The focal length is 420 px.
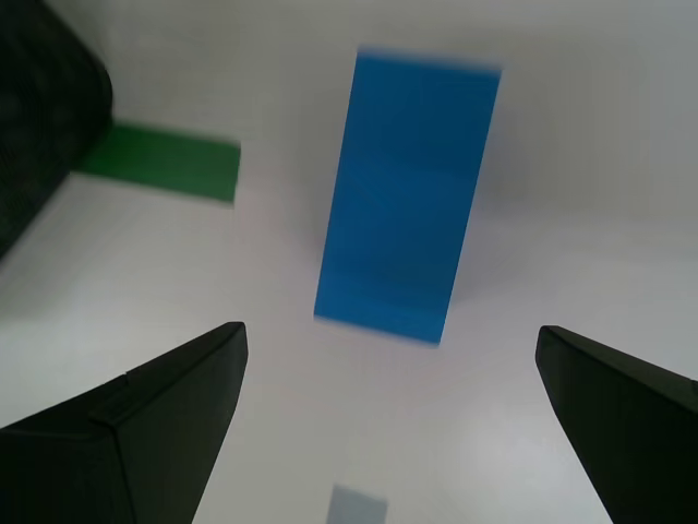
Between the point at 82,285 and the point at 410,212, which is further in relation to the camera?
the point at 82,285

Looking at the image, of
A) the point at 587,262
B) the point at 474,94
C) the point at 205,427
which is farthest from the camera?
the point at 587,262

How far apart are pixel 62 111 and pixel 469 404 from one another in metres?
0.19

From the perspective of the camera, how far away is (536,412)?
0.16 meters

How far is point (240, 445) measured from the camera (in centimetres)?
18.4

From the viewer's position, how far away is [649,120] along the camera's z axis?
0.14m

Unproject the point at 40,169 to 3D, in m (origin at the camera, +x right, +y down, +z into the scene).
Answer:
(-0.119, -0.036, 0.158)

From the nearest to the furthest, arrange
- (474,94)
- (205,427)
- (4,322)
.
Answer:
(205,427) → (474,94) → (4,322)

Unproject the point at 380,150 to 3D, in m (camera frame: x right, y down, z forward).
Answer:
(0.007, -0.034, 0.126)

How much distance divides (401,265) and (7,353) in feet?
0.64

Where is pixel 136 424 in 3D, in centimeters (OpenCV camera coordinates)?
(-3.2, 2.3, 6.1)

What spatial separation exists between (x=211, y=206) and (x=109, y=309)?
0.07m

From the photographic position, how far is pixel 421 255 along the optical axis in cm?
12.9

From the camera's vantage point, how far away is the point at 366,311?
0.14 metres

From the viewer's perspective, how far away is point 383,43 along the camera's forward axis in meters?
0.15

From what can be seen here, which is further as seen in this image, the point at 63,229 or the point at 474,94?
the point at 63,229

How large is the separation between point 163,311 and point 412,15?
0.503 feet

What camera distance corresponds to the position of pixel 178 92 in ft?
0.55

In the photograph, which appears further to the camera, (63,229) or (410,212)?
(63,229)

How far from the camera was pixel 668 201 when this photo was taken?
14.5cm

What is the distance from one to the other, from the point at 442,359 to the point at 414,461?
0.04 metres

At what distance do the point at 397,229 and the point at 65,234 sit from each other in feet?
0.49

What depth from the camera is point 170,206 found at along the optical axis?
0.17 metres
